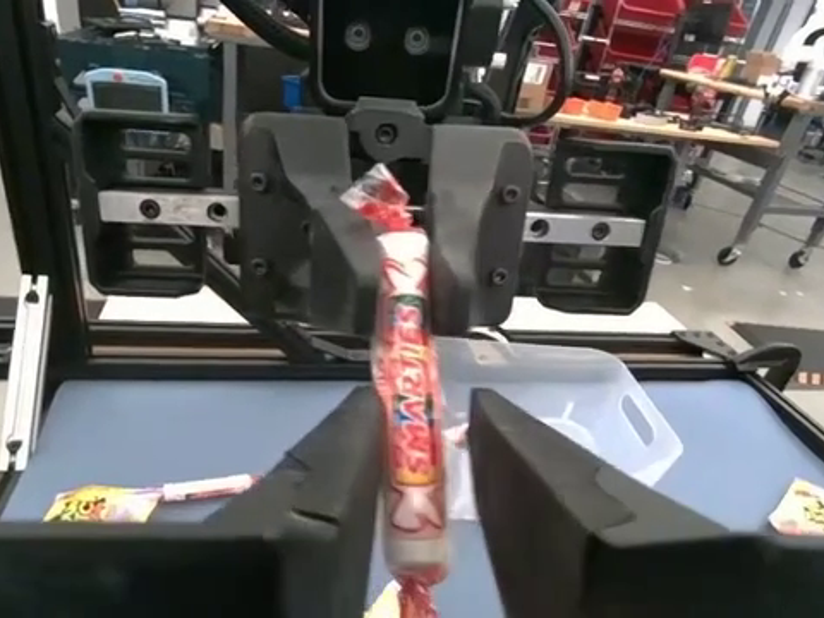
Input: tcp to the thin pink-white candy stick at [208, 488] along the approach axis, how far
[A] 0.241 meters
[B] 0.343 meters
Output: [A] 0.241 meters
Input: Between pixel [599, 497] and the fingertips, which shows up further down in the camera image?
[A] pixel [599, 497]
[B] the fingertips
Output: [A] pixel [599, 497]
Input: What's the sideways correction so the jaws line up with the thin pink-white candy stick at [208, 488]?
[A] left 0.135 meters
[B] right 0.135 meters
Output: [A] left 0.135 meters
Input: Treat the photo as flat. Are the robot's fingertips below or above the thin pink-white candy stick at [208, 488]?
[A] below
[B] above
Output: [B] above
